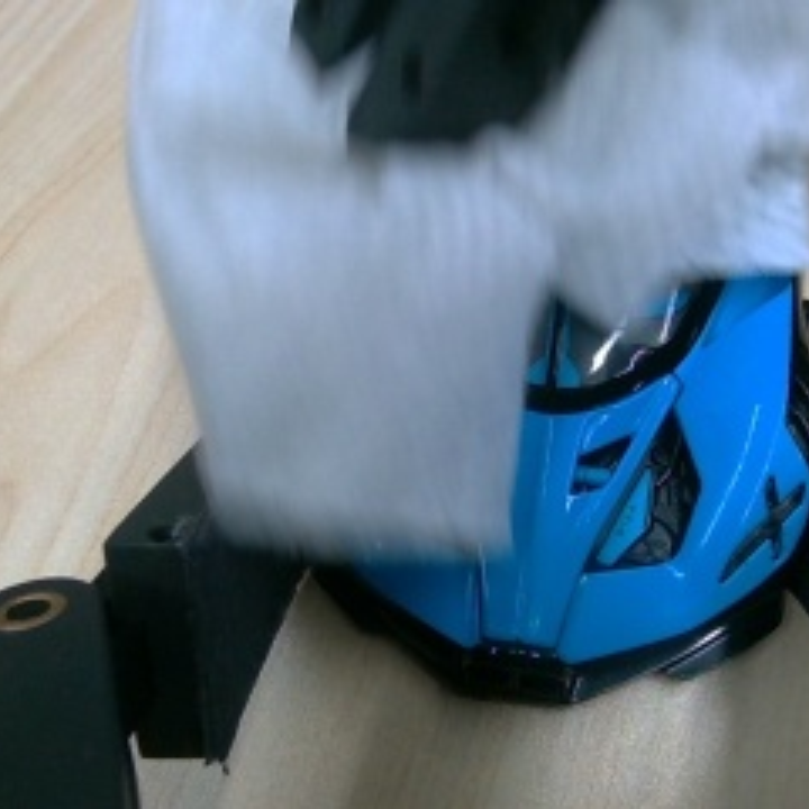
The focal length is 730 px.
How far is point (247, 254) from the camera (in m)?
0.067
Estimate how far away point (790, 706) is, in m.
0.095
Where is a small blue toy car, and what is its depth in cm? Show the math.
Position in the image: (662, 500)
Edges: (466, 693), (805, 304)
Size in pixels = √((805 - 466)² + (693 - 304)²) = 516 px
Physical size ≈ 6.0 cm
Distance = focal length × physical size / size in pixels = 730 × 6.0 / 516 = 8.5 cm
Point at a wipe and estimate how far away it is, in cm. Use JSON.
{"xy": [362, 264], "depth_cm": 7.3}
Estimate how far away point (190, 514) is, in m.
0.066
